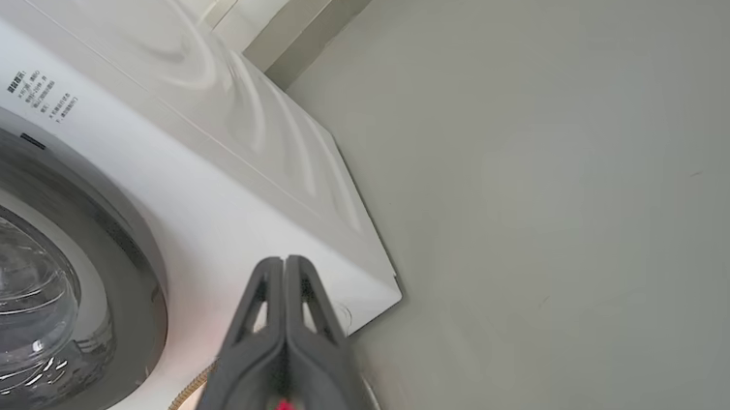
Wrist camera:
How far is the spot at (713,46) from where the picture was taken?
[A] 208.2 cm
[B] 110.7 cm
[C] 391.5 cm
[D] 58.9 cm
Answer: [D] 58.9 cm
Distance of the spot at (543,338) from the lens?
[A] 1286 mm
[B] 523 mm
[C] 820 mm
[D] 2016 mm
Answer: [B] 523 mm
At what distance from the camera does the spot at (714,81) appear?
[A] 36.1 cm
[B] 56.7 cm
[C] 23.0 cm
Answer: [B] 56.7 cm
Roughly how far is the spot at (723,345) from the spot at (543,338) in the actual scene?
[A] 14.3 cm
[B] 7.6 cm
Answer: [A] 14.3 cm
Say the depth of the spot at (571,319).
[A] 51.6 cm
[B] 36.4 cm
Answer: [A] 51.6 cm
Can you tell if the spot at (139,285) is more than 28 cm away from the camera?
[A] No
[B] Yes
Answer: [B] Yes
